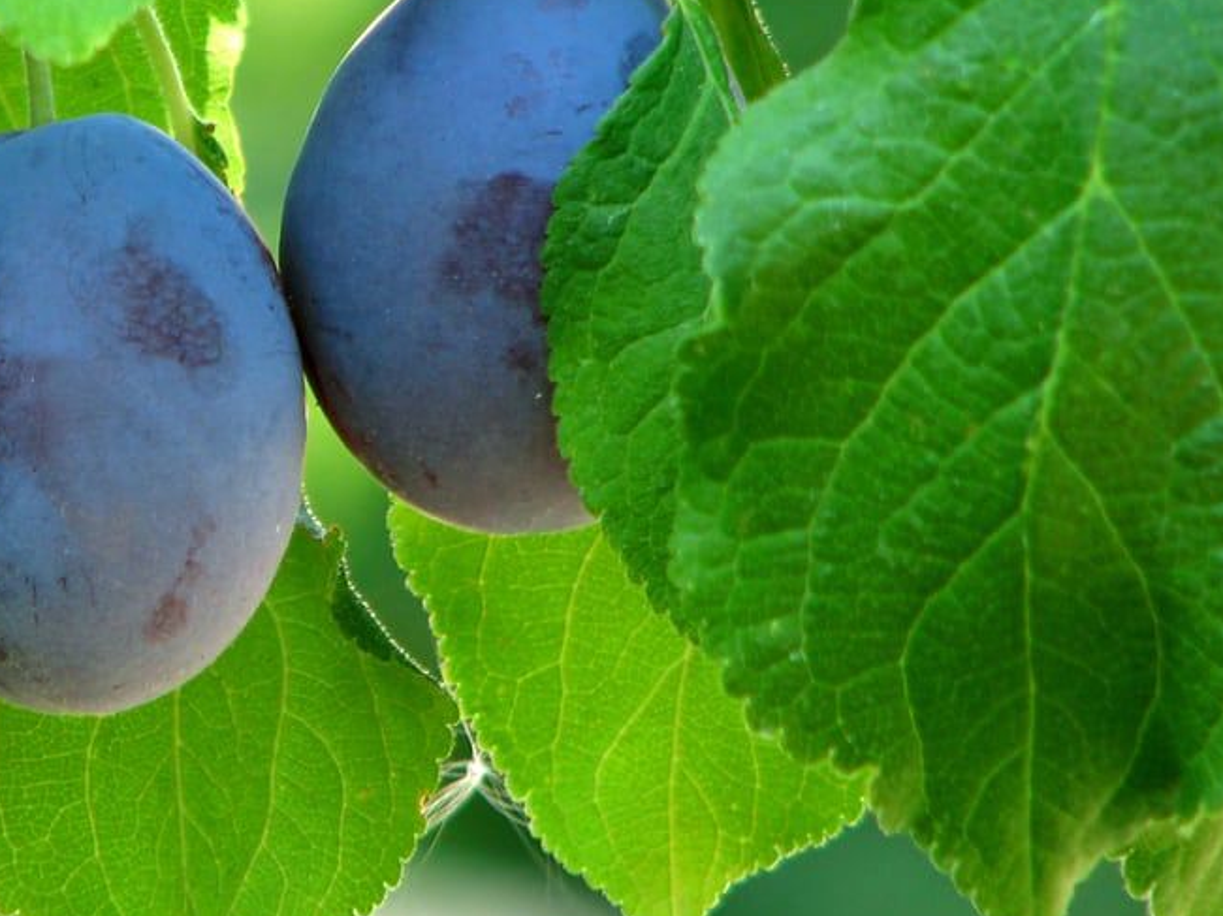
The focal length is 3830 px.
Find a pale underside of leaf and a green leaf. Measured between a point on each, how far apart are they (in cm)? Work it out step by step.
Pale underside of leaf: pixel (610, 726), depth ≈ 32.4 cm
Green leaf: pixel (635, 290), depth ≈ 27.2 cm
Gap in the image plane ≈ 3.6 cm
Depth gap = 32.4 - 27.2 = 5.2 cm
Straight-line distance = √(gap in the image plane² + depth gap²) = √(3.6² + 5.2²) = 6.3 cm
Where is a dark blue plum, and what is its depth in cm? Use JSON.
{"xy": [72, 414], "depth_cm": 26.8}
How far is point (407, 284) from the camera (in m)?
0.280
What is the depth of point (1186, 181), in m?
0.244
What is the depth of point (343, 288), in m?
0.283
